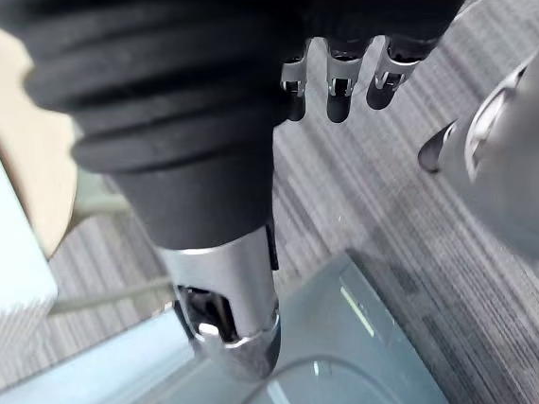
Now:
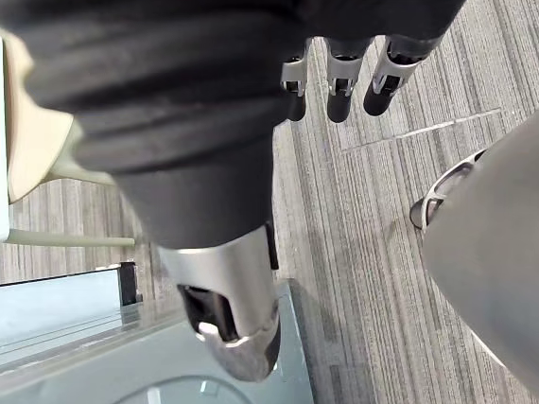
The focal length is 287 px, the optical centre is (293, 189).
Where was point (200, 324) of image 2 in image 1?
on the gripper
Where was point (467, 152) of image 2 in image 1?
[479, 47]
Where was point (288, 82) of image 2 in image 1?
on the gripper
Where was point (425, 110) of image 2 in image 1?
hidden
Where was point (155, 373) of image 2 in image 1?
hidden
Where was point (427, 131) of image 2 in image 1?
hidden
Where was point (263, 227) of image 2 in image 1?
on the gripper
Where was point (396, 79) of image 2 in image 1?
on the gripper
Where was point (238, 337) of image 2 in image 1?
on the gripper
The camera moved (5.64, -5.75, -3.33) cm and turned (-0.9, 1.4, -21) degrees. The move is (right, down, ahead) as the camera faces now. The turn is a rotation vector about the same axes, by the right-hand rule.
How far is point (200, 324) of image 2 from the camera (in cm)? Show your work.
Match in image 1: it moves with the camera, so can't triangulate
Depth ~ 7.0 cm
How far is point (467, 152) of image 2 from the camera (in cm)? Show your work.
Match in image 1: (479, 47)
Lens distortion: small
Without the rotation = (479, 47) rotated by (0.9, -1.4, 21) degrees = (509, 118)
Disparity in x = 509 - 467 = 42 px
Pixels from centre = 509 - 293 = 216 px
Depth = (focal length * move right - pixels from centre * move ahead) / disparity = (287 * 5.64 - 216 * (-3.33)) / 42 = (1618.68 - (-719.28)) / 42 = 2337.96 / 42 = 55.7 cm
